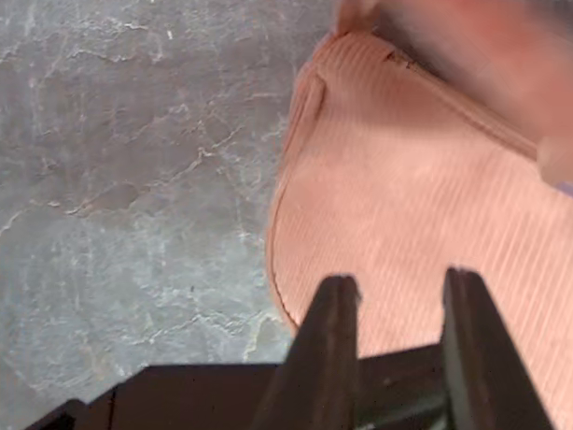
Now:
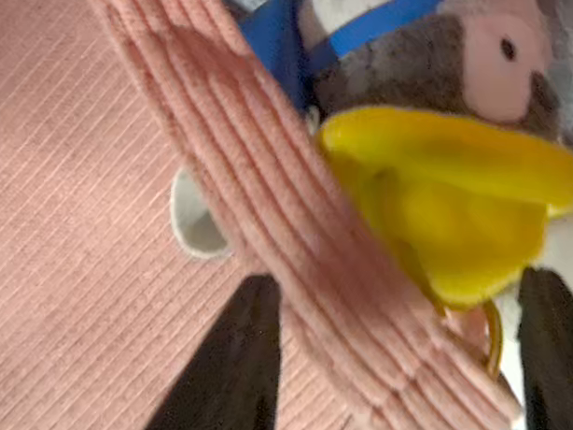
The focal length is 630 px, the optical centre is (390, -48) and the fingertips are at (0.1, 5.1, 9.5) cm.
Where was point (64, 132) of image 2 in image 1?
[545, 286]
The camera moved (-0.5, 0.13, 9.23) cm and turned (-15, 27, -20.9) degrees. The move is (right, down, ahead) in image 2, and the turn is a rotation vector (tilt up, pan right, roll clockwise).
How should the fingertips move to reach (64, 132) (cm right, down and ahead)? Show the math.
In image 1: (545, 286)
Lens distortion: small, but non-square pixels can throw off triangulation
Depth by eye ≈ 17.5 cm
Right of the camera ≈ -9.1 cm
Down from the camera ≈ 4.7 cm
Offset = (right, down, depth) - fingertips = (-9.1, 4.7, 17.5) - (0.1, 5.1, 9.5) = (-9.2, -0.4, 8.0) cm
Between the fingers? no
